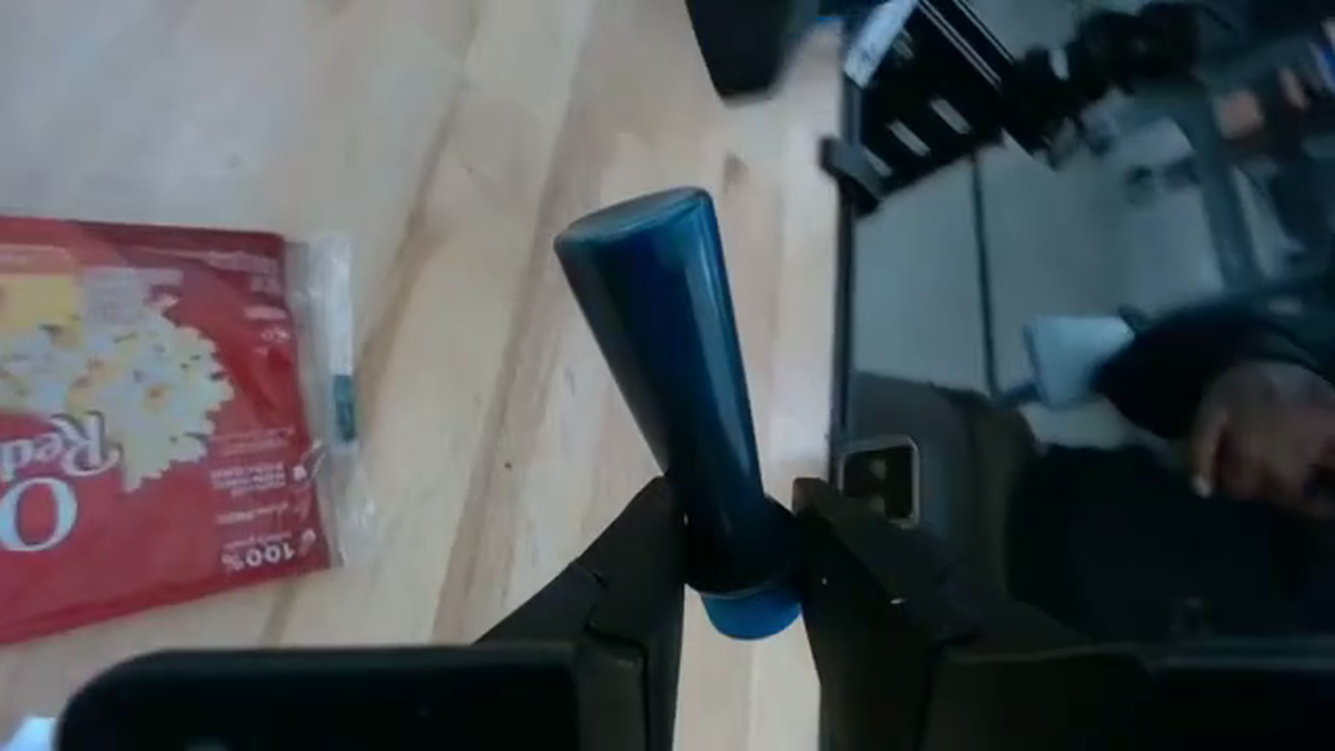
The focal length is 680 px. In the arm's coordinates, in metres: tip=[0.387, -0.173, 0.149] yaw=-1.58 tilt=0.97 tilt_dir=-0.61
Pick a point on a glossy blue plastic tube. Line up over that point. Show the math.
Glossy blue plastic tube: pixel (678, 366)
Going straight down, the gripper lands at: (413, 580)
Gap right in the picture ≈ -0.026 m, ignoring height (the point only appears right of the landing spot because of the viewpoint)
Gap up in the picture ≈ 0.010 m
Picture right, in the arm's axes = (cos(yaw), sin(yaw)) = (cos(-1.58), sin(-1.58)) = (-0.009, -1.000)
Picture up, in the arm's axes = (-sin(yaw), cos(yaw)) = (1.000, -0.009)
Move = gap right × picture right + gap up × picture up = -0.026 × (-0.009, -1.000) + 0.010 × (1.000, -0.009) = (0.010, 0.026) m
Target = tip + move = (0.387, -0.173) + (0.010, 0.026) = (0.397, -0.147) m
Length of the move = √(0.010² + 0.026²) = 0.028 m
Already lined up (within 0.02 m)? 0.028 ≥ 0.02, so no
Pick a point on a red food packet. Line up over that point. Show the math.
Red food packet: pixel (126, 418)
Going straight down, the gripper lands at: (413, 580)
Gap right in the picture ≈ -0.083 m
Gap up in the picture ≈ 0.033 m
Picture right, in the arm's axes = (cos(yaw), sin(yaw)) = (cos(-1.58), sin(-1.58)) = (-0.009, -1.000)
Picture up, in the arm's axes = (-sin(yaw), cos(yaw)) = (1.000, -0.009)
Move = gap right × picture right + gap up × picture up = -0.083 × (-0.009, -1.000) + 0.033 × (1.000, -0.009) = (0.034, 0.083) m
Target = tip + move = (0.387, -0.173) + (0.034, 0.083) = (0.421, -0.090) m
Length of the move = √(0.034² + 0.083²) = 0.090 m
Already lined up (within 0.02 m)? 0.090 ≥ 0.02, so no
